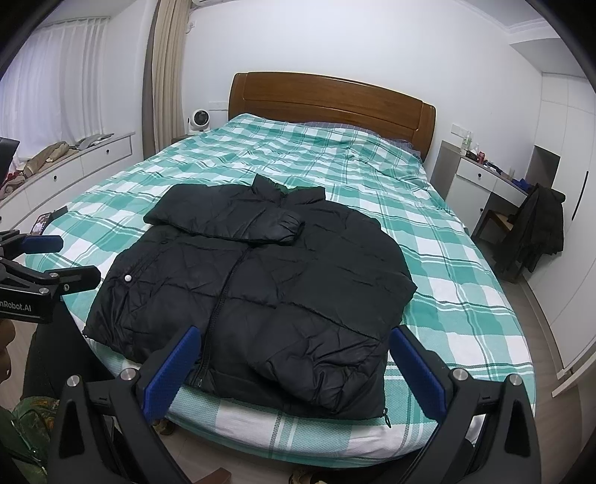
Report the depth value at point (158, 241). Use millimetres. 400 millimetres.
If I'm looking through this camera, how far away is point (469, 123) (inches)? 55.6 inches.
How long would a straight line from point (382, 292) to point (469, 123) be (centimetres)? 230.4 centimetres.
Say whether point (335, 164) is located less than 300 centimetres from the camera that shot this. Yes.
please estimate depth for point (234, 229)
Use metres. 0.431 metres.
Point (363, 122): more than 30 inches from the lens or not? Yes.
